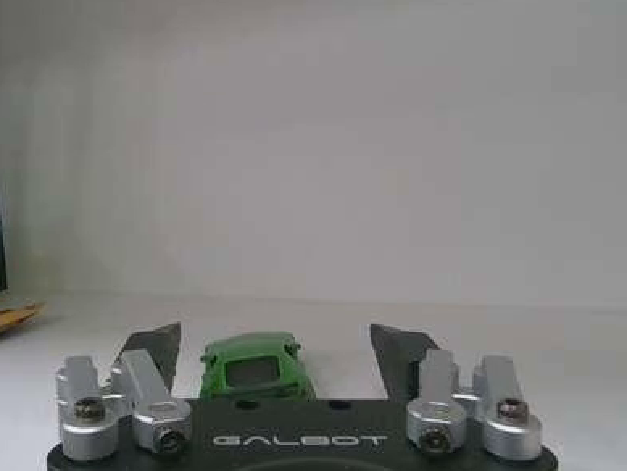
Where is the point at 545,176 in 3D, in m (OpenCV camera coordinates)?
(0.121, -0.031, 0.342)

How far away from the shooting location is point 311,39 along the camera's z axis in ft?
1.236

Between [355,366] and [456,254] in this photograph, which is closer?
[355,366]

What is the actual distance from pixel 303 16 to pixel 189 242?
17.2cm

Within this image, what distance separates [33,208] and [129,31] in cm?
17.1

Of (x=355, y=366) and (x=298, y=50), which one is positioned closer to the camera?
(x=355, y=366)

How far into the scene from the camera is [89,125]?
18.05 inches

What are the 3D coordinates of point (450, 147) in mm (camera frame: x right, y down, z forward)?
(75, -49, 358)

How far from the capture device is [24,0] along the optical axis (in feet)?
1.509

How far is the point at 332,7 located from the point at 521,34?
4.18 inches

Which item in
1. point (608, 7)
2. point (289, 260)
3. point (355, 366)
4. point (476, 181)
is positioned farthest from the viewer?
point (289, 260)

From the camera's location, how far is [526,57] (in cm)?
33.4

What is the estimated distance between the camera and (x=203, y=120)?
41.8cm

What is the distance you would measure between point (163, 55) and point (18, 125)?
0.155m

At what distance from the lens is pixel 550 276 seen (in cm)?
35.2

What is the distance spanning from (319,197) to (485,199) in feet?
0.322

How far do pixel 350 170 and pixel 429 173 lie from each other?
47mm

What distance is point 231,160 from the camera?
1.364 feet

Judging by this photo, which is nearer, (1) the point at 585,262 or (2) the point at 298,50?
(1) the point at 585,262

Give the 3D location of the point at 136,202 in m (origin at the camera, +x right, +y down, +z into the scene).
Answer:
(-0.130, -0.024, 0.453)

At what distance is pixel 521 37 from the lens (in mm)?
333

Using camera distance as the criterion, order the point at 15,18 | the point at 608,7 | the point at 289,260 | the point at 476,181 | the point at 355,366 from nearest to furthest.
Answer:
the point at 355,366 → the point at 608,7 → the point at 476,181 → the point at 289,260 → the point at 15,18

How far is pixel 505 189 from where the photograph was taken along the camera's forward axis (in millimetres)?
351
